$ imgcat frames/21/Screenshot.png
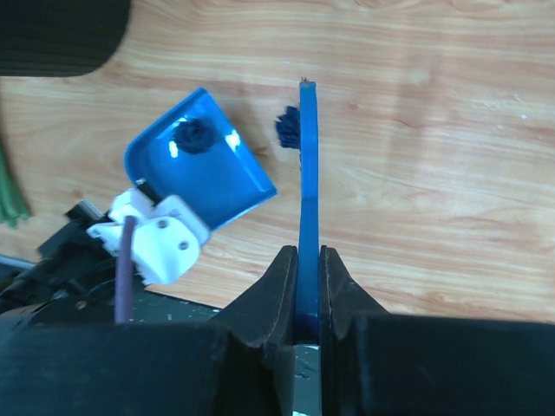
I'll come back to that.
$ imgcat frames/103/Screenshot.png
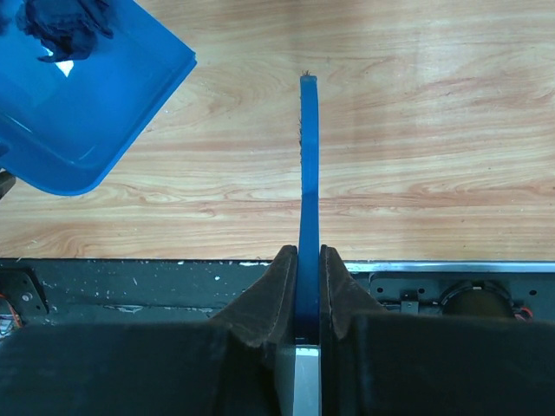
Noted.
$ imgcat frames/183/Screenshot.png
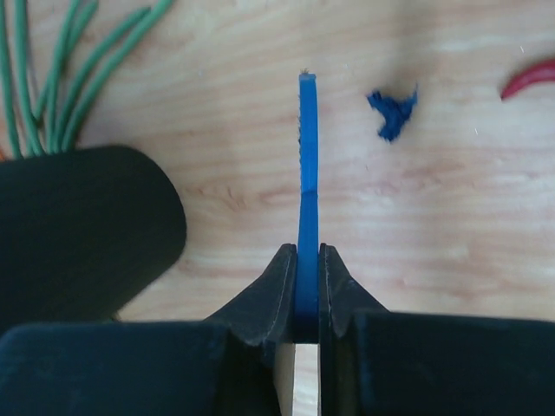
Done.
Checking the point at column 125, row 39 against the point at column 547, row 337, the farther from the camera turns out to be the point at column 125, row 39.
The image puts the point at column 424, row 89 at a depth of 0.303 m.
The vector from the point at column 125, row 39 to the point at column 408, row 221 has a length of 0.362 m.
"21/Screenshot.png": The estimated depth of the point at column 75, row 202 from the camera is 0.510 m.
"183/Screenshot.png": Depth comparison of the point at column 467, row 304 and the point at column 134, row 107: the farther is the point at column 134, row 107.
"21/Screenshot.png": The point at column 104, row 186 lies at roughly 0.488 m from the camera.
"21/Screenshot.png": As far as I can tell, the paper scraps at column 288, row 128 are 0.388 m from the camera.
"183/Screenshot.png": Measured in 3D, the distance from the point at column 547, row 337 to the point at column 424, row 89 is 0.311 m.
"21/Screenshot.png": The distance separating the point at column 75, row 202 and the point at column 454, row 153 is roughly 0.469 m.
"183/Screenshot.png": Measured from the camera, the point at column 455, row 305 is 0.355 m away.
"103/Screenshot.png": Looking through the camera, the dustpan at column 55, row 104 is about 0.207 m away.
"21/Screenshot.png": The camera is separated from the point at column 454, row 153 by 0.345 m.
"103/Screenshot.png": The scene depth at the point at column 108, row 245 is 0.439 m.
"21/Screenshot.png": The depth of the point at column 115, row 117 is 0.458 m.
